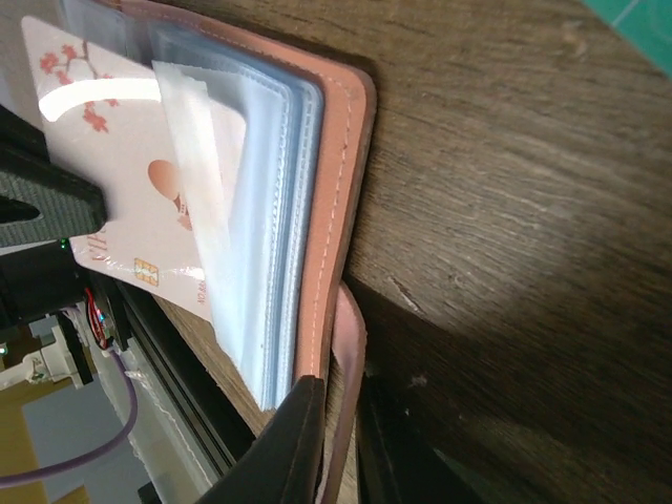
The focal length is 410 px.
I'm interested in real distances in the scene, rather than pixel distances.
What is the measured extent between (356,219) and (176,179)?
0.06 metres

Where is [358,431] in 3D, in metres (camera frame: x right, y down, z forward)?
(0.005, 0.037, 0.083)

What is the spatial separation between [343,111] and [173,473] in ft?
1.43

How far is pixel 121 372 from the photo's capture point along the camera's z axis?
423 millimetres

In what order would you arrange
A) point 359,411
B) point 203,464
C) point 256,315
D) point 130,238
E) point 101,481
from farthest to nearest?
point 101,481
point 203,464
point 130,238
point 256,315
point 359,411

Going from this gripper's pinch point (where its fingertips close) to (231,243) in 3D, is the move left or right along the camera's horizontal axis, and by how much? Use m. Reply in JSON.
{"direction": "left", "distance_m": 0.027}

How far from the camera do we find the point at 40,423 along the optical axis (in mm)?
3249

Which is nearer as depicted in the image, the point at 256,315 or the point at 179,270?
the point at 256,315

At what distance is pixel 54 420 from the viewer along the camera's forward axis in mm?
3263

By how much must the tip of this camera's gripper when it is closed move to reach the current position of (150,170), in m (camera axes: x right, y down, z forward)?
(-0.051, -0.056, 0.015)

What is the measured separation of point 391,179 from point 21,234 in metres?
0.11

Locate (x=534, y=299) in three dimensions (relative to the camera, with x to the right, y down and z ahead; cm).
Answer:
(2.9, 0.7, 5.8)

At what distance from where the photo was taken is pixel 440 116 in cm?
6.0

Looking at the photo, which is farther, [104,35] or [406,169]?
[104,35]

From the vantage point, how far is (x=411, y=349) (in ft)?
0.27

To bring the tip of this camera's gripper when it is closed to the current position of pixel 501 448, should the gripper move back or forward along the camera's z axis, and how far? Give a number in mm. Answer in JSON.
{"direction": "back", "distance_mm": 23}

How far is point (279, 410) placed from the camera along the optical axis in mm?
74

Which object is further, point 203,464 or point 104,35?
point 203,464

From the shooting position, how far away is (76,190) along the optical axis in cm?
11.4

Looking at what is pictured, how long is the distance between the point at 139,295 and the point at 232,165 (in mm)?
245

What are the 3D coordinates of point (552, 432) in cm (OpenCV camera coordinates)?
(3.4, 2.8, 6.3)

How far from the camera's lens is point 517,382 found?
0.07 metres

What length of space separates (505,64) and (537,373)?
1.74 inches

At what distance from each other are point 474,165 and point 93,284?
38.7 centimetres

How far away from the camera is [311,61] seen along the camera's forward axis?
0.238ft

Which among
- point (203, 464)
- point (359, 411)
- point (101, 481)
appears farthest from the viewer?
point (101, 481)

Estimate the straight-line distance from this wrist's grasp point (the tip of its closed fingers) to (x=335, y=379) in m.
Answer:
0.01
